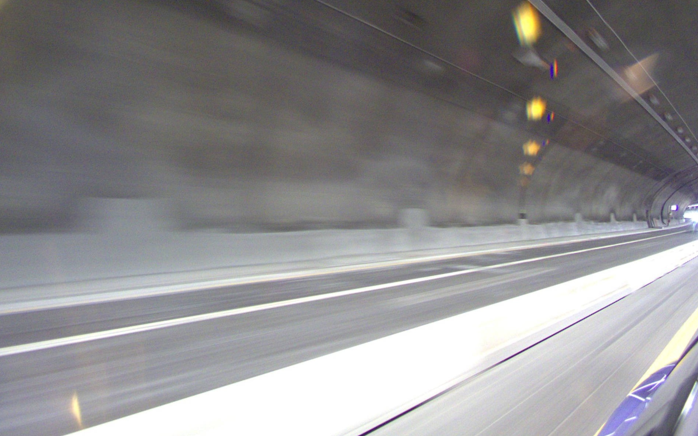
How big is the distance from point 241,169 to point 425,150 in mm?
7489

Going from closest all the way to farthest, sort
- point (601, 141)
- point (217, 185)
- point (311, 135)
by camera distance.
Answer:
point (217, 185) → point (311, 135) → point (601, 141)

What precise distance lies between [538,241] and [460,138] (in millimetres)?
8486

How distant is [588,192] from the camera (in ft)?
92.5

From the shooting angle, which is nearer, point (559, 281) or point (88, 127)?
point (88, 127)

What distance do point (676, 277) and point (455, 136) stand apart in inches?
325

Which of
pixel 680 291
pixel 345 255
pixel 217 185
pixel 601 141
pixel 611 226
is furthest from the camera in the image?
pixel 611 226

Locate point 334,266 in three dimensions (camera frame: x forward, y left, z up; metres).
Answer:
(9.97, 0.38, -1.28)

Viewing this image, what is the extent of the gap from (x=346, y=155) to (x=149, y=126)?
19.0 feet

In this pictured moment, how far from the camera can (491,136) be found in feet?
53.0

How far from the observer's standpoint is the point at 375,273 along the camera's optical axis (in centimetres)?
930

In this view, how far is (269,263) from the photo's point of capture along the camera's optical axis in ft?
32.9

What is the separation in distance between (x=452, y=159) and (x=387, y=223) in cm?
444

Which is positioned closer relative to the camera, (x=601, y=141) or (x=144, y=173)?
(x=144, y=173)

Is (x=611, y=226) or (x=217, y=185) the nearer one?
(x=217, y=185)

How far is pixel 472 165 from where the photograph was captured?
655 inches

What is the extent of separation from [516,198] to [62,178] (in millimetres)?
19970

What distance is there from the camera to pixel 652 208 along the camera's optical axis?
155ft

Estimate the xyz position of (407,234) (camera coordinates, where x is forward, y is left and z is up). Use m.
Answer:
(14.10, -2.25, -0.63)

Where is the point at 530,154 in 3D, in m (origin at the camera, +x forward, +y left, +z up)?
(19.35, -9.57, 3.22)

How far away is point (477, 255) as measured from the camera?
1354cm

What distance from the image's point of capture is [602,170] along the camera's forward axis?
27474 mm

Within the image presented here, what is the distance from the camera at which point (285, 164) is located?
1061 cm
